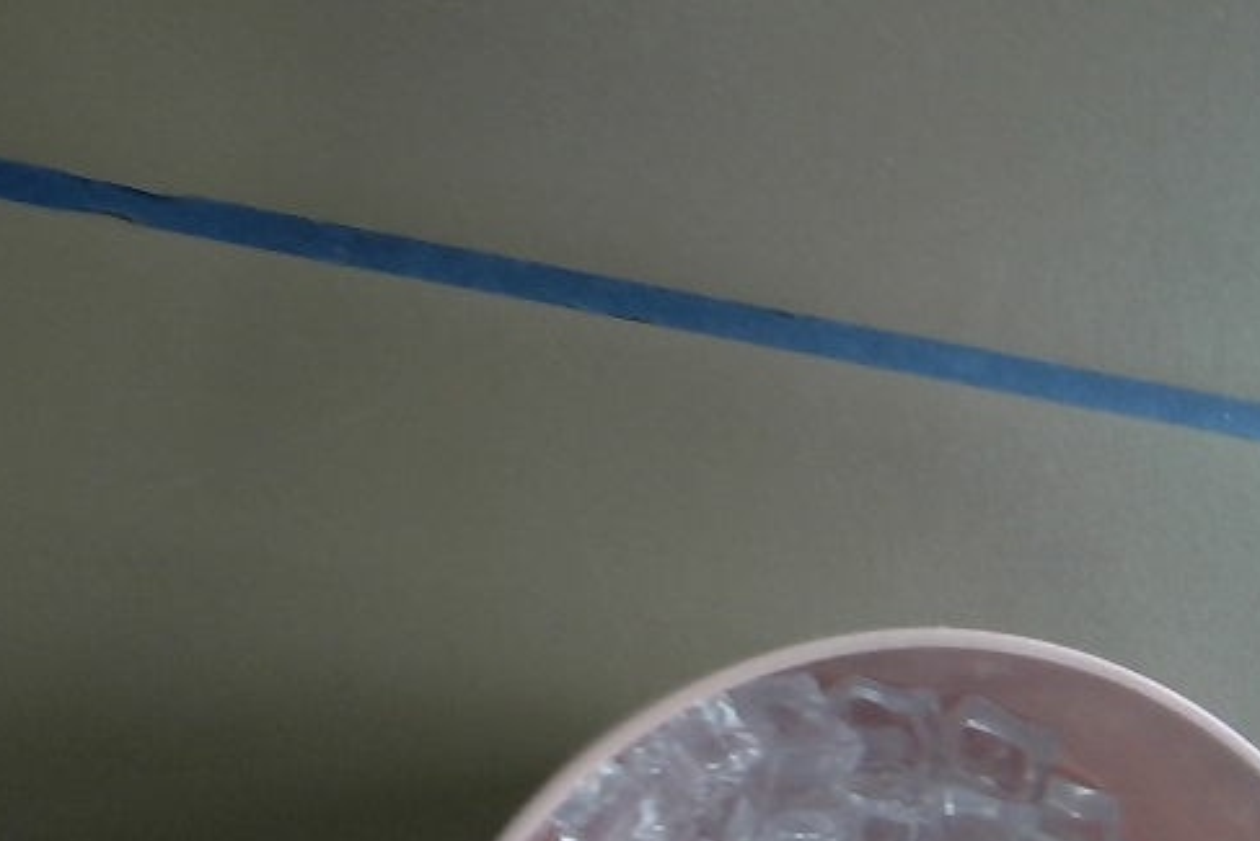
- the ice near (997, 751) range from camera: 0.27m.
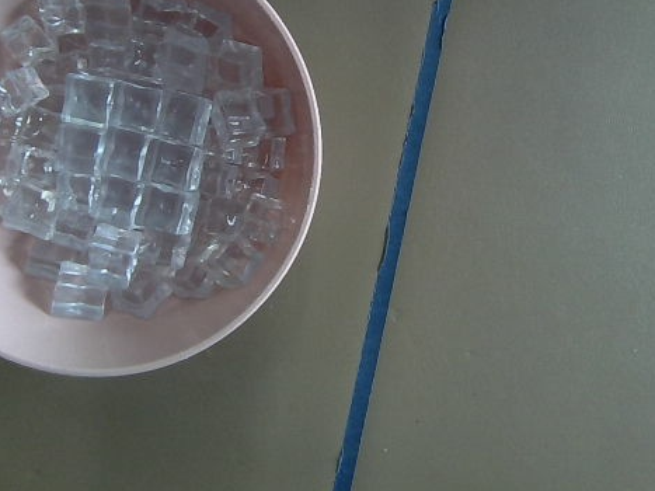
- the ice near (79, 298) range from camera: 0.33m.
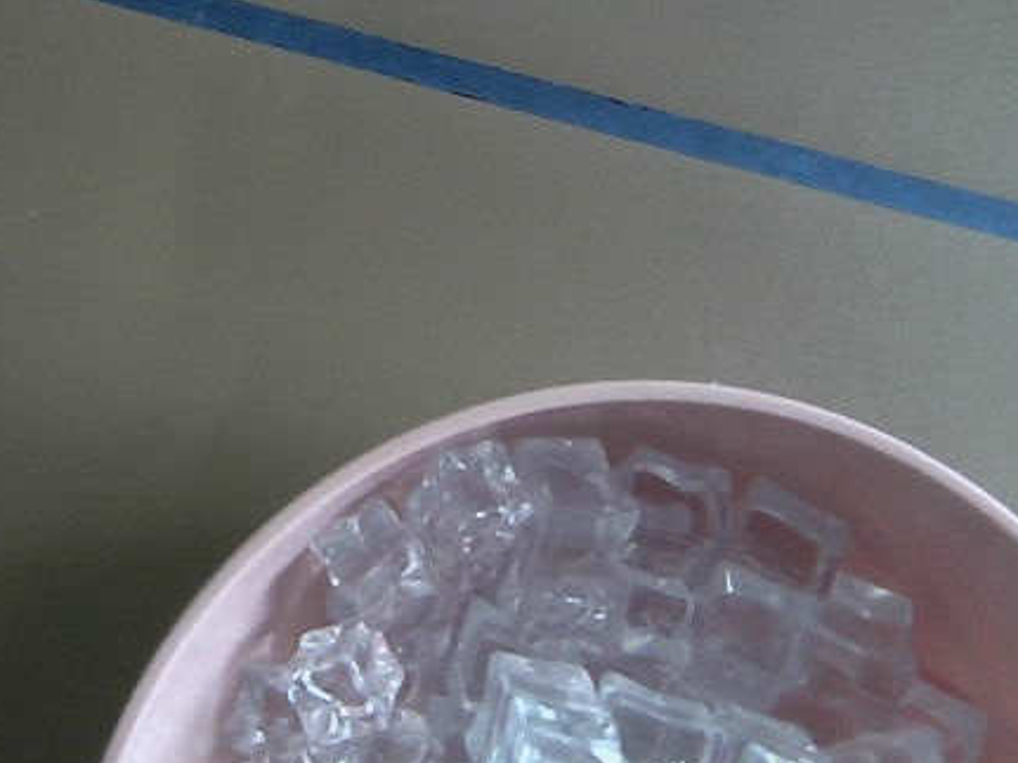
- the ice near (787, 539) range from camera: 0.24m.
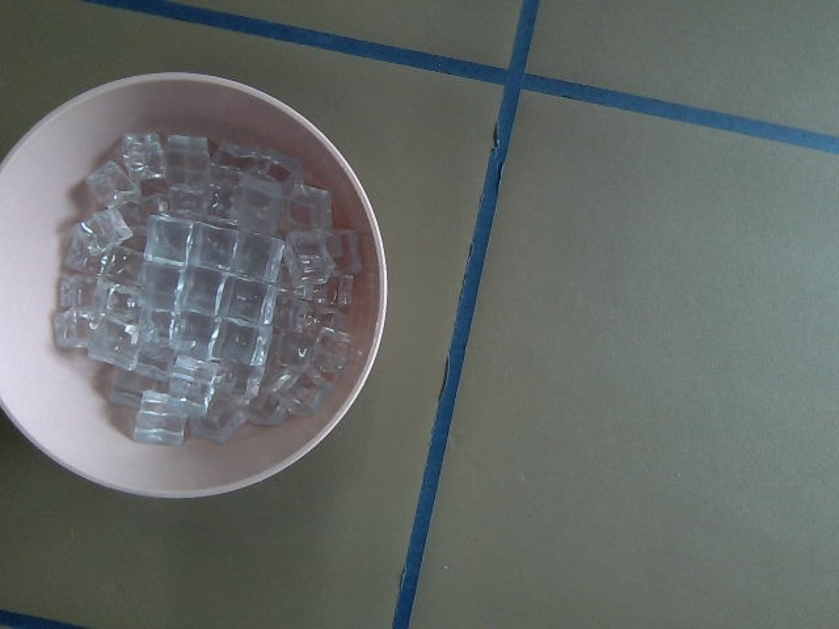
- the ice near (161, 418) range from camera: 0.33m.
